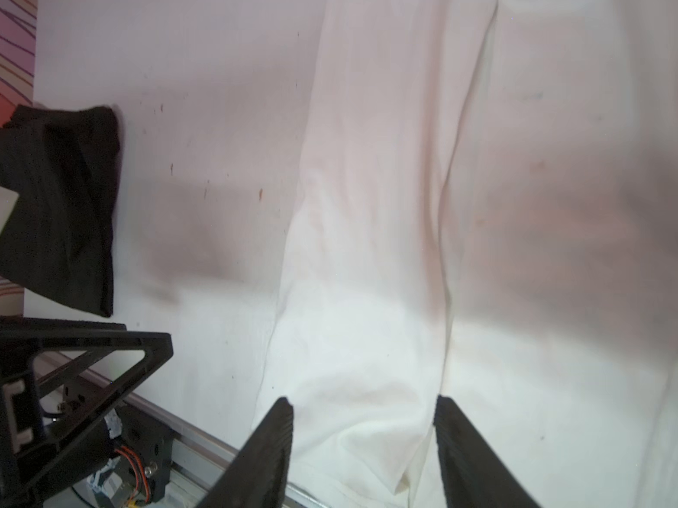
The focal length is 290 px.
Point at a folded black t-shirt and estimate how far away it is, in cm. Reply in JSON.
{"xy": [60, 204], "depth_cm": 31.8}
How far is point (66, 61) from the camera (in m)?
0.397
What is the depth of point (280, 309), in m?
0.244
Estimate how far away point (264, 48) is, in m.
0.252
